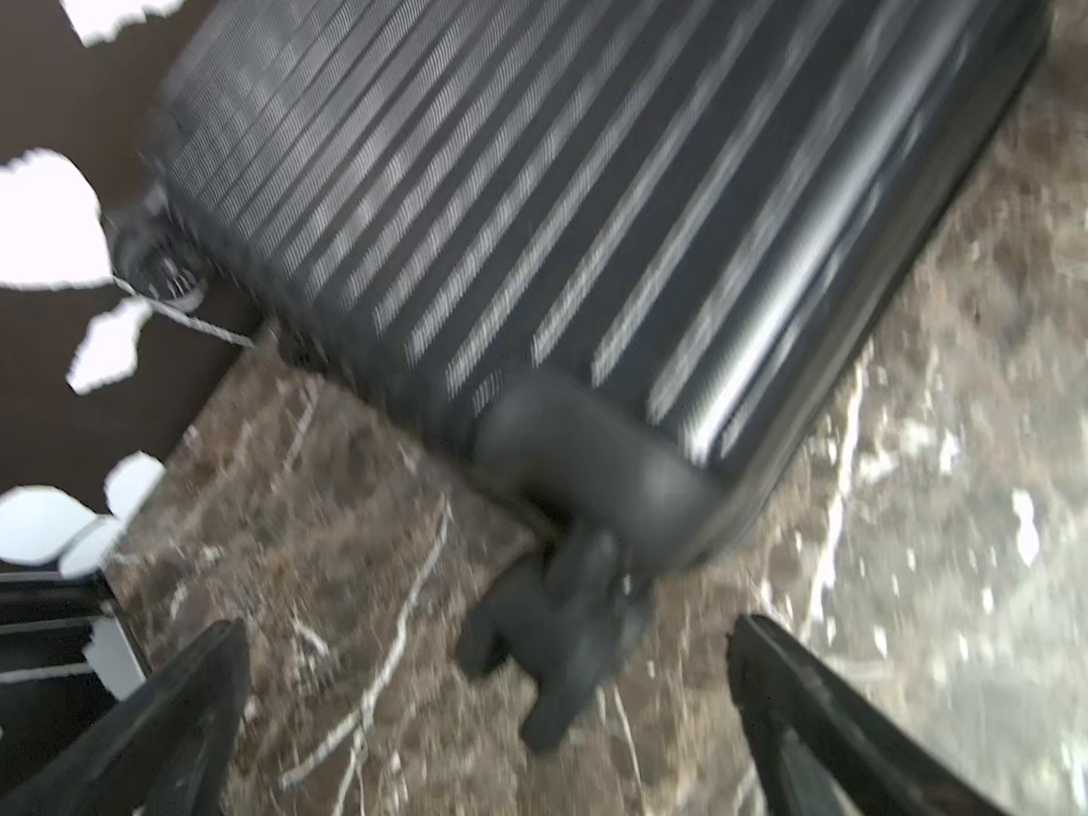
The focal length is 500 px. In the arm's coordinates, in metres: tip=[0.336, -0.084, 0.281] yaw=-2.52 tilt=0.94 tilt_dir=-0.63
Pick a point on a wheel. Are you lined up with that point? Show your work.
Wheel: at (563, 642)
Going straight down, the gripper lands at: (574, 619)
Error right in the picture ≈ -0.004 m
Error up in the picture ≈ -0.006 m
Picture right, in the arm's axes = (cos(yaw), sin(yaw)) = (cos(-2.52), sin(-2.52)) = (-0.813, -0.582)
Picture up, in the arm's axes = (-sin(yaw), cos(yaw)) = (0.582, -0.813)
Move = error right × picture right + error up × picture up = -0.004 × (-0.813, -0.582) + (-0.006) × (0.582, -0.813) = (0.000, 0.007) m
Goal = tip + move = (0.336, -0.084) + (0.000, 0.007) = (0.336, -0.077) m
Distance to move = √(0.000² + 0.007²) = 0.007 m
Lined up (within 0.02 m)? 0.007 < 0.02, so yes
